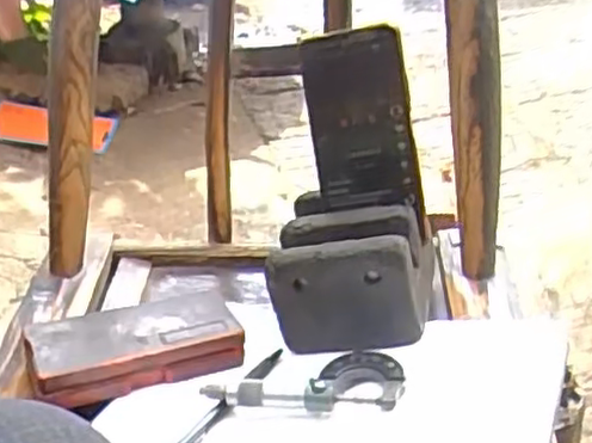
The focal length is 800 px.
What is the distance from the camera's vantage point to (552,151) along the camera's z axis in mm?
1451

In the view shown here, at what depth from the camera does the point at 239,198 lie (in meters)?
1.380

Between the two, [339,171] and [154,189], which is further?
[154,189]

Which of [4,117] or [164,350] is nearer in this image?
[164,350]

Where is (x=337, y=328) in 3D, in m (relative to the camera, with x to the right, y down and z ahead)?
(0.029, 0.077, 0.566)

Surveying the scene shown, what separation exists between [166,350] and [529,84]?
1.330 meters

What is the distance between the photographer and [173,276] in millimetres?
693

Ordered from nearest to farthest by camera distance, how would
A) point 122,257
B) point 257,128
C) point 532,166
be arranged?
point 122,257 < point 532,166 < point 257,128

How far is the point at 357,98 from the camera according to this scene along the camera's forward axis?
0.594m

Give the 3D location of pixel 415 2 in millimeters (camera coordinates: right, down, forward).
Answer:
(347, -632, 2301)

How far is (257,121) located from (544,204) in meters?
0.596

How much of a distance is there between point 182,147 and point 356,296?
1077 millimetres

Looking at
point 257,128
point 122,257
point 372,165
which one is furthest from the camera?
point 257,128

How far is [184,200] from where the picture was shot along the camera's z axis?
134.4cm

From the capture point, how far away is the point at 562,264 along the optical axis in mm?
1159

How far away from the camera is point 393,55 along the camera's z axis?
0.583 meters

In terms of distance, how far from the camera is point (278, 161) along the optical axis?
58.00 inches

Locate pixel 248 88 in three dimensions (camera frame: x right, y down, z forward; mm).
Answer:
(-100, -282, 1708)

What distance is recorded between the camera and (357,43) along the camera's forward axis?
1.929ft

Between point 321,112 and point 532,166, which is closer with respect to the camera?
point 321,112

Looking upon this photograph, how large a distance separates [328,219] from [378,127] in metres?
0.078

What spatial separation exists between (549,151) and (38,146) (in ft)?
3.111

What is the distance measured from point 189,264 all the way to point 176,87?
1.143 m
